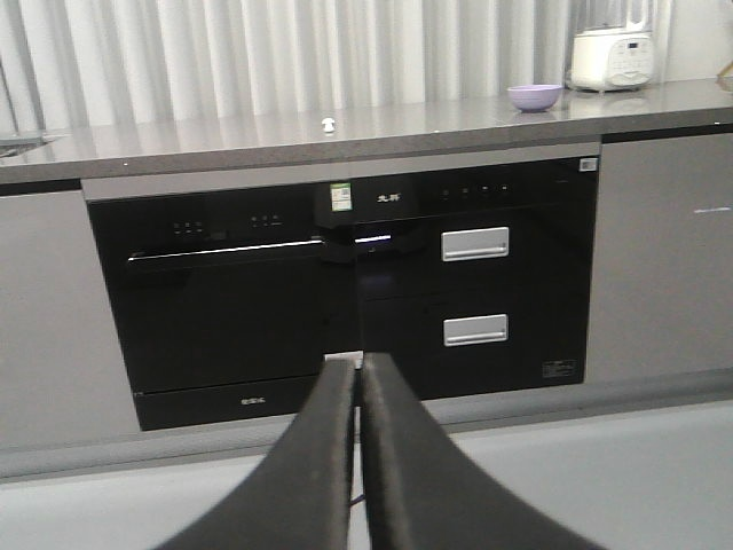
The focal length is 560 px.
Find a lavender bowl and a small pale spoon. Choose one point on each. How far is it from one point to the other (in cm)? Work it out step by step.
Lavender bowl: at (535, 96), depth ≈ 139.0 cm
Small pale spoon: at (329, 122), depth ≈ 146.9 cm
Gap across the image ≈ 50.9 cm
Depth gap = 146.9 − 139.0 = 7.9 cm
Straight-line distance = √(gap across the image² + depth gap²) = √(50.9² + 7.9²) = 51.5 cm
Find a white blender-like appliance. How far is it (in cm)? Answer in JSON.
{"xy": [613, 47], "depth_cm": 164.6}
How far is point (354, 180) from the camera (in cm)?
129.5
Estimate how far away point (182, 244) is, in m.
1.31
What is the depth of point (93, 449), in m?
1.49
